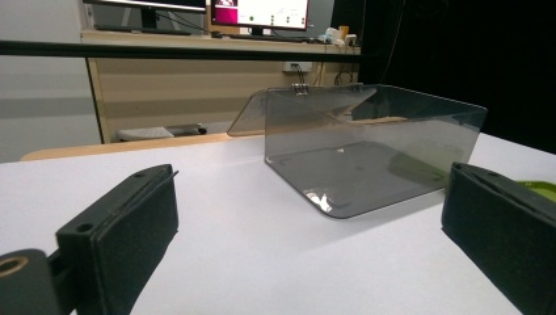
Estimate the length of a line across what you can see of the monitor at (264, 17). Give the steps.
Actual span ≈ 60.6 cm
Endpoints: (211, 17), (307, 17)
Span in pixels = 307 − 211 = 96 px
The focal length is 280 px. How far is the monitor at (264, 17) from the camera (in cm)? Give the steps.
Distance = focal length × actual span / span in pixels = 280 × 60.6 / 96 = 176.8 cm
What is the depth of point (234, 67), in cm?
146.4
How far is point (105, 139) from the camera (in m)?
1.317
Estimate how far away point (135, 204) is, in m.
0.070
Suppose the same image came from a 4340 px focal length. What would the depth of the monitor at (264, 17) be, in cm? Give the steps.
Distance = focal length × actual span / span in pixels = 4340 × 60.6 / 96 = 2739.6 cm
